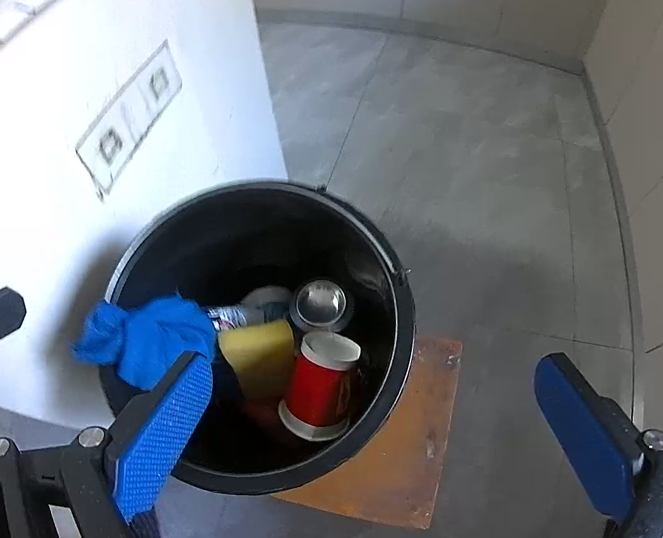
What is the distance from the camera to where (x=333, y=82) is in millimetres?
1364

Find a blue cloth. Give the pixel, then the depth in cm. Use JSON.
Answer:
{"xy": [142, 332], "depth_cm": 26.1}

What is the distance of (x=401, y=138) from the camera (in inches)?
47.65

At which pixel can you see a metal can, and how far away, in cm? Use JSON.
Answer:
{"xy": [323, 302], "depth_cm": 35.4}

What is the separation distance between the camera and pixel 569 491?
69.9 cm

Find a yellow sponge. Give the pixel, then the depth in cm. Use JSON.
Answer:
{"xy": [259, 351], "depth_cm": 31.9}

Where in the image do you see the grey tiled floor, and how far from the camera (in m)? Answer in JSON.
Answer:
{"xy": [495, 162], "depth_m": 1.146}

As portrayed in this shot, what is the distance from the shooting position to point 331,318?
0.35 meters

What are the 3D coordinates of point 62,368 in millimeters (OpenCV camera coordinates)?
(-299, 113, 342)

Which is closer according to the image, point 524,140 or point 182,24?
point 182,24

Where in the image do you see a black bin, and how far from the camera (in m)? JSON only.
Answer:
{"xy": [400, 313], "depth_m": 0.253}

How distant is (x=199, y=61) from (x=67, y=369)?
1.411ft

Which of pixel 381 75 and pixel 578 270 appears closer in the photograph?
pixel 578 270

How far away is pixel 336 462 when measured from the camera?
0.703 ft

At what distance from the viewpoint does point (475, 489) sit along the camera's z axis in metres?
0.74

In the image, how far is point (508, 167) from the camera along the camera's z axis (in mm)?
1134

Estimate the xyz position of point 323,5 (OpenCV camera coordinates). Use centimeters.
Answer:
(-6.5, -120.7, 149.0)

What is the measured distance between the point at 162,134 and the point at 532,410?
94.5cm

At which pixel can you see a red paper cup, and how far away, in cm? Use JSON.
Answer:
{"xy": [322, 386], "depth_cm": 30.4}

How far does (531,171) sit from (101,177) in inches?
47.58

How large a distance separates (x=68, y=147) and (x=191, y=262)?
174 mm

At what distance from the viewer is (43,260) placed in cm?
29.9

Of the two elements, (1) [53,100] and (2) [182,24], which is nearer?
(1) [53,100]
